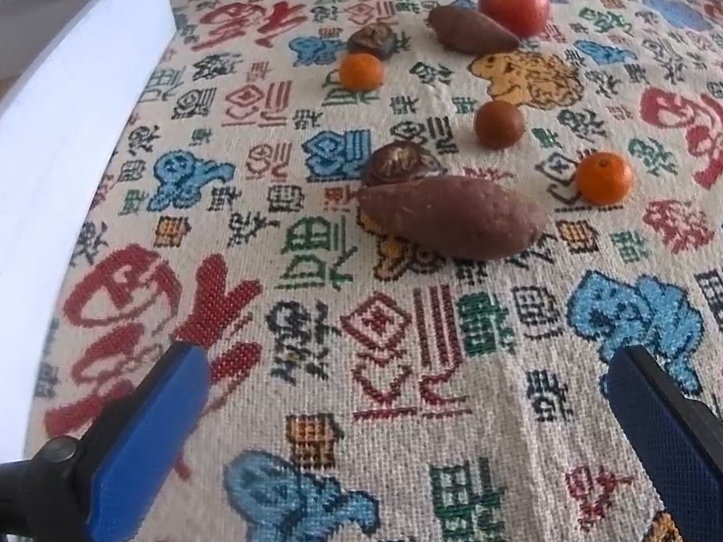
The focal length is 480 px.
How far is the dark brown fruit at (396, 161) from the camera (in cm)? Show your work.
Real size ≈ 3.8 cm
Endpoints: (364, 169), (430, 154)
Size in the image = √((430 - 364)² + (169 - 154)²) = 68 px
Depth = focal length · real size / size in the image = 480 · 3.8 / 68 = 26.8 cm
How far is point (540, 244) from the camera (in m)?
0.25
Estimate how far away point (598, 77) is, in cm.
36.1
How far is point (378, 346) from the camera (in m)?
0.21
